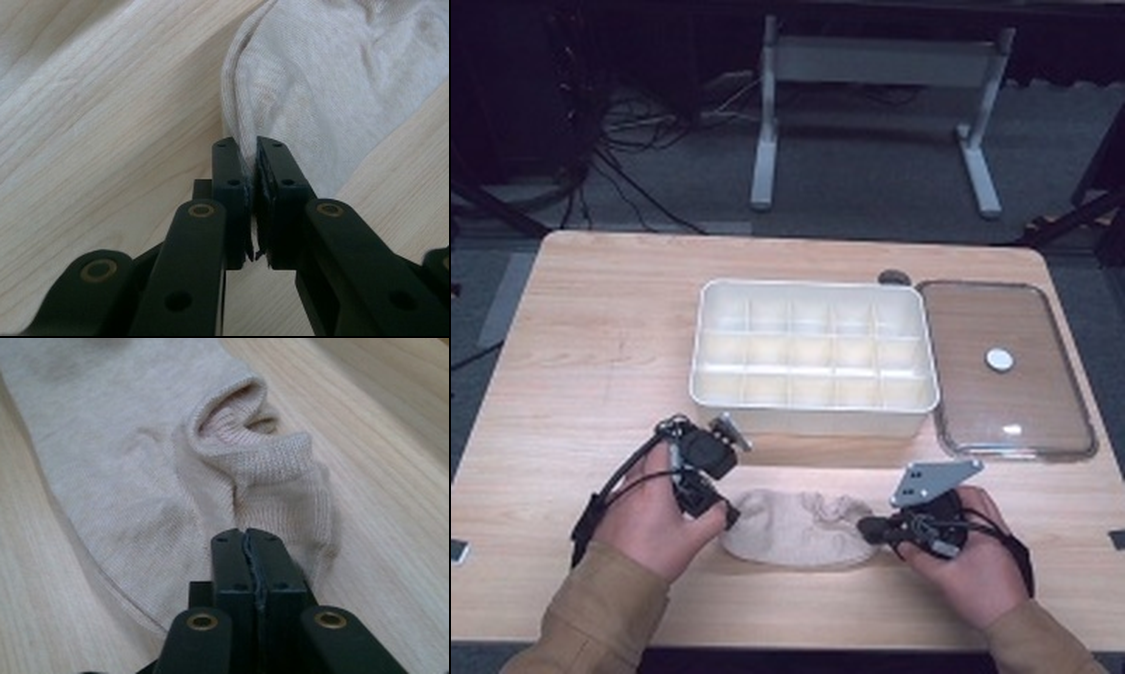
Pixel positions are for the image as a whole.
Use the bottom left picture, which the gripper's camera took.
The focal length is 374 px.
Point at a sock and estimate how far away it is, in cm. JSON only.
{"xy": [131, 458], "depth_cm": 12.5}
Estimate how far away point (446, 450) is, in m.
0.130
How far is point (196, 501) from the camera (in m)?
0.112
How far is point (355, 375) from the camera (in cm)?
14.9
